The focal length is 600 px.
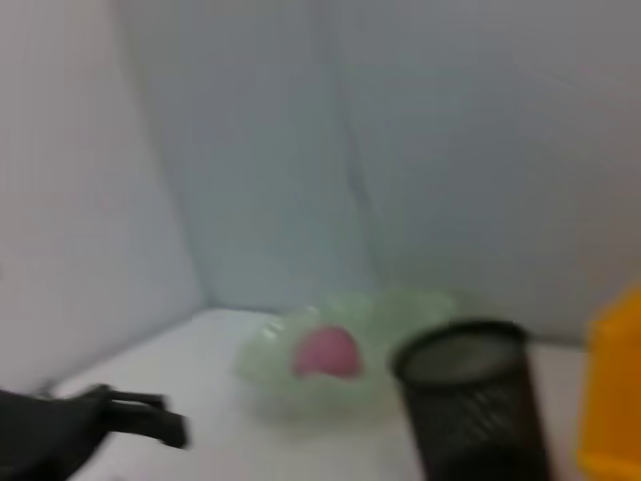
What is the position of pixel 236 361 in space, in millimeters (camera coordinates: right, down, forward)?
(-114, 151, 770)

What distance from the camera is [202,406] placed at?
675mm

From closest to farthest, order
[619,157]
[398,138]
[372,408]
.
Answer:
[619,157]
[372,408]
[398,138]

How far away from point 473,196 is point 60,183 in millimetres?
587

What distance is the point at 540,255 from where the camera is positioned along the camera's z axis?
0.556 metres

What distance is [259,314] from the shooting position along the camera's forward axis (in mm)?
963

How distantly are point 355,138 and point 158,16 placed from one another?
418mm

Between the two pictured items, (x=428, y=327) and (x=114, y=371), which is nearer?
(x=428, y=327)

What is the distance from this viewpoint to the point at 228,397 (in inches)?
26.79

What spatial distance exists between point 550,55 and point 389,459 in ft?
1.135

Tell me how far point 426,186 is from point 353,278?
0.181 meters

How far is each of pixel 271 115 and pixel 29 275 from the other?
0.405m

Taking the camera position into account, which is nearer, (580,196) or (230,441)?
(580,196)

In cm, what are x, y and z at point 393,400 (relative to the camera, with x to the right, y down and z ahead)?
(6.1, 14.6, 55.9)

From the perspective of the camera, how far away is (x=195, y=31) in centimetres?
84.5

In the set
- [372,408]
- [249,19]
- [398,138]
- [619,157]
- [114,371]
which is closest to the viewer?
[619,157]

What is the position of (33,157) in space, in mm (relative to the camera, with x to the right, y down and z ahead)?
(-404, -116, 842)

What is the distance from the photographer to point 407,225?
66.6 cm

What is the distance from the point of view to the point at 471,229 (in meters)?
0.605

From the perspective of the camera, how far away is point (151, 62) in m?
0.933

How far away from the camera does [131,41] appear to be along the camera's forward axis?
913mm

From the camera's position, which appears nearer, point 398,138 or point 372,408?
point 372,408

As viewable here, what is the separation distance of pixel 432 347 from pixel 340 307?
1.323 feet
